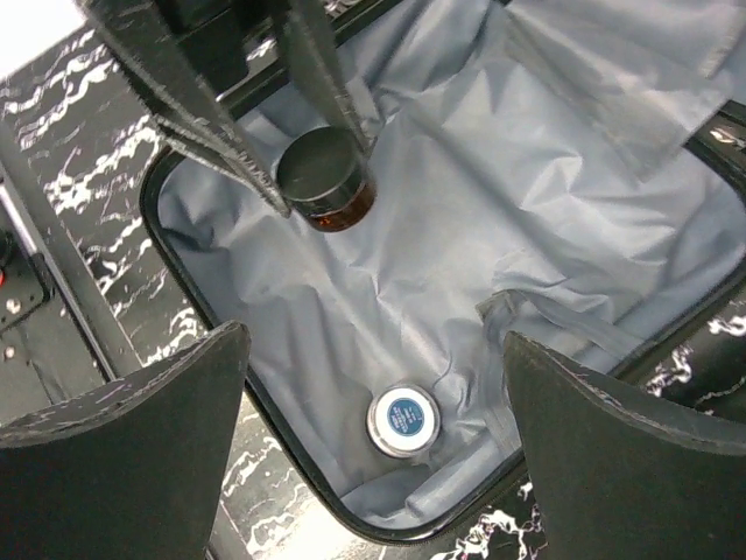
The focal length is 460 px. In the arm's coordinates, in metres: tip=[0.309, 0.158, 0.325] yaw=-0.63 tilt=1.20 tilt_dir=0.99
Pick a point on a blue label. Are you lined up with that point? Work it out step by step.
Blue label: at (403, 420)
Spot straight below the gripper: (412, 405)
Gap right in the image ~ -0.008 m
Gap up in the image ~ -0.012 m
Image right, in the arm's axes = (cos(yaw), sin(yaw)) = (cos(-0.63), sin(-0.63)) = (0.808, -0.589)
Image up, in the arm's axes = (-sin(yaw), cos(yaw)) = (0.589, 0.808)
Move = gap right * image right + gap up * image up = -0.008 * (0.808, -0.589) + (-0.012) * (0.589, 0.808) = (-0.014, -0.005) m
New position = tip + move = (0.309, 0.158) + (-0.014, -0.005) = (0.295, 0.153) m
Distance to move = sqrt((-0.014)**2 + (-0.005)**2) = 0.015 m
Lined up (within 0.02 m)? 0.015 < 0.02, so yes
